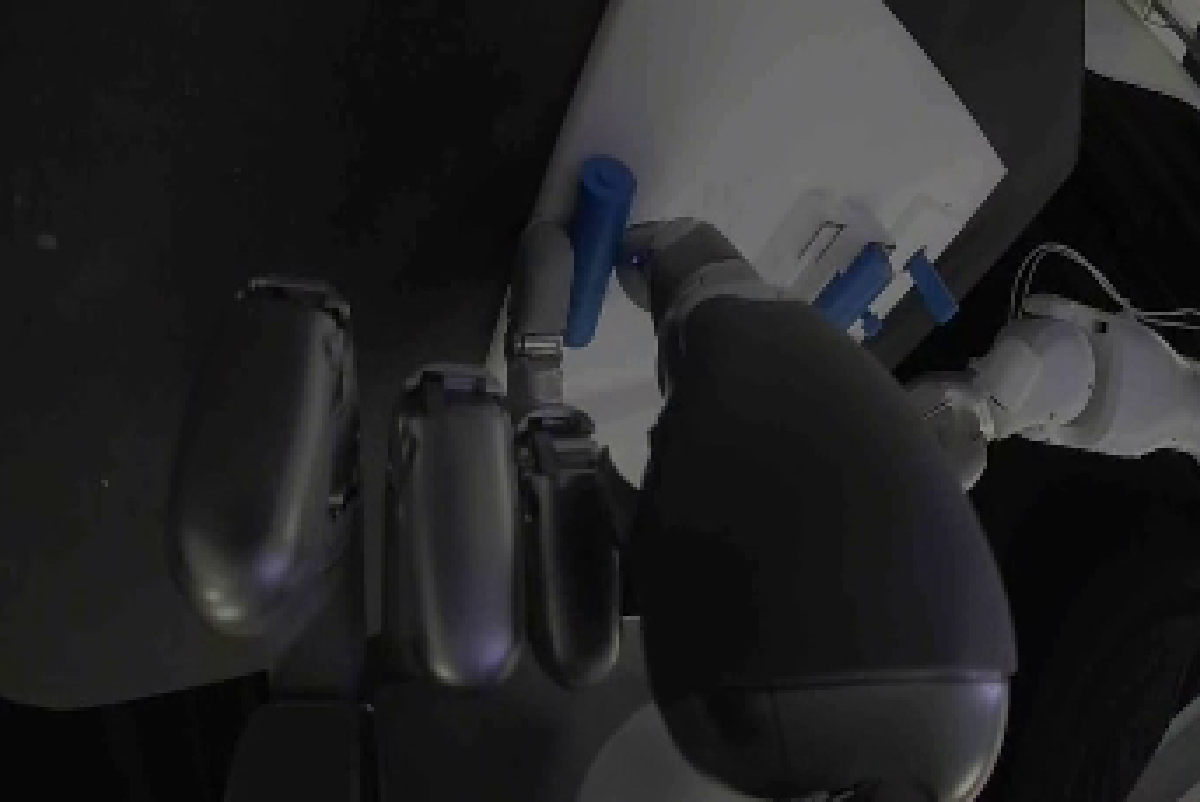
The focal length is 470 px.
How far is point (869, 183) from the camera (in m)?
0.193
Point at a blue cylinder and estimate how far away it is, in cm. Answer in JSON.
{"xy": [606, 183], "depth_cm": 11.3}
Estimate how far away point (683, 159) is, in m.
0.128
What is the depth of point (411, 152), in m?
0.093
